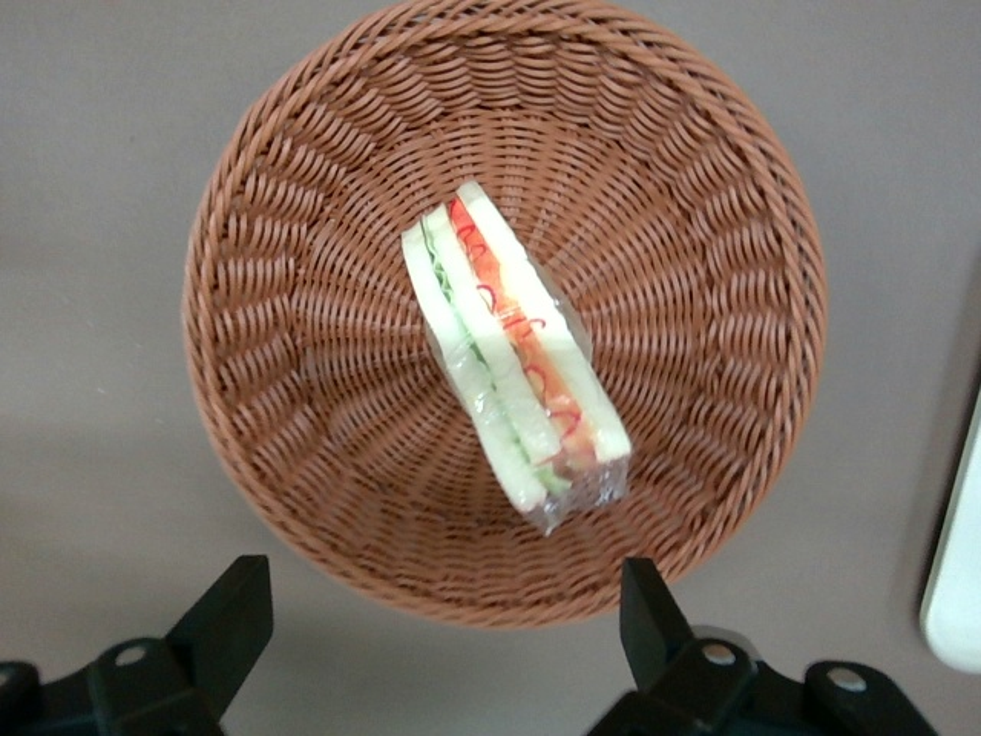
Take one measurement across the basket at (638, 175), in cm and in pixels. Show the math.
Real size: about 28.8 cm
Edge pixels: (184, 313), (823, 313)
Size in the image = 823 - 184 = 639 px
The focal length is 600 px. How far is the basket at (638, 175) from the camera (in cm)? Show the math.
Depth = focal length * real size / size in the image = 600 * 28.8 / 639 = 27.0 cm
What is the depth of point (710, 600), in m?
0.36
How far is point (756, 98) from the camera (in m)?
0.30
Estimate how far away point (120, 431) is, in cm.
34.4
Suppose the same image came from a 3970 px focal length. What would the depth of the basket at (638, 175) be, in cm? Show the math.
Depth = focal length * real size / size in the image = 3970 * 28.8 / 639 = 178.9 cm
